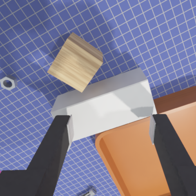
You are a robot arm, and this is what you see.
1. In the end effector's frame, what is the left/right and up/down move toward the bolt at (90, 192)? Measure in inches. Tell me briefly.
You'd go 1.3 in to the left and 5.6 in down.
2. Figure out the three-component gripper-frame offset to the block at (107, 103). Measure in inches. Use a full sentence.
It needs 0.2 in to the left, 0.5 in up and 0.5 in forward.
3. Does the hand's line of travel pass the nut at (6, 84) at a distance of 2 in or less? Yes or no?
No
